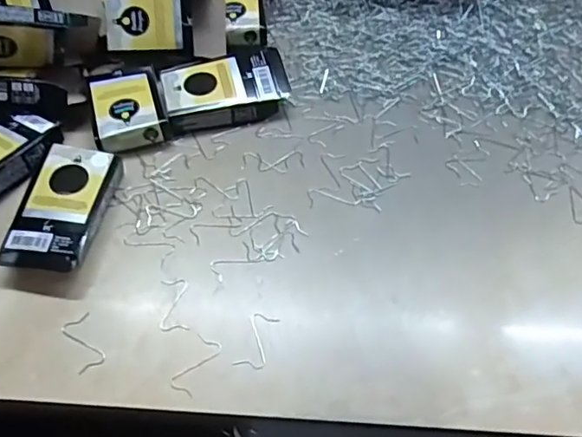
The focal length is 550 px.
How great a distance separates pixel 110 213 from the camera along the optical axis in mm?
385

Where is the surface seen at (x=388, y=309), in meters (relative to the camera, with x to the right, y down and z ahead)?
(0.061, 0.057, 0.350)

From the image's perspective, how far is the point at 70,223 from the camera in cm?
35.5

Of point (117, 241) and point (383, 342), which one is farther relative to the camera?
point (117, 241)

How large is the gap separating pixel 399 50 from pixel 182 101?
0.200m

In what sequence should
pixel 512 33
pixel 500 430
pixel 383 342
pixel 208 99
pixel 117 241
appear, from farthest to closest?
pixel 512 33 → pixel 208 99 → pixel 117 241 → pixel 383 342 → pixel 500 430

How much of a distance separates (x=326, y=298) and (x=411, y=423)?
0.288 feet

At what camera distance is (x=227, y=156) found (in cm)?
42.0

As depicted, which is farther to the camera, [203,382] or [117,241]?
[117,241]

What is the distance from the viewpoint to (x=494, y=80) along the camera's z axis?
18.50 inches

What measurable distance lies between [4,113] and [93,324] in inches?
7.53

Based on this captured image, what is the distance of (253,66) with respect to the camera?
0.443m

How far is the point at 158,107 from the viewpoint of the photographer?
41.9 centimetres

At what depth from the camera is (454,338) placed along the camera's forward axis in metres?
0.338

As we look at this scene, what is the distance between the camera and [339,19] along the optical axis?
516mm

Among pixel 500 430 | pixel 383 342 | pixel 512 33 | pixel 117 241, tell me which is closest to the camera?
pixel 500 430

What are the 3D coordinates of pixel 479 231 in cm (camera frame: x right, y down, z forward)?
(12.9, 0.9, 38.6)

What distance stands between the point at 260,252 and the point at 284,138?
0.107 meters

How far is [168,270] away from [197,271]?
1.9 cm

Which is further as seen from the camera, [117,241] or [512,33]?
[512,33]

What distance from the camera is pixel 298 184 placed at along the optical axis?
40.7cm

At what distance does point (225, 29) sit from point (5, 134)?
20.0 cm

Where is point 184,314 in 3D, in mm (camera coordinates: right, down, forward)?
(-67, 60, 345)
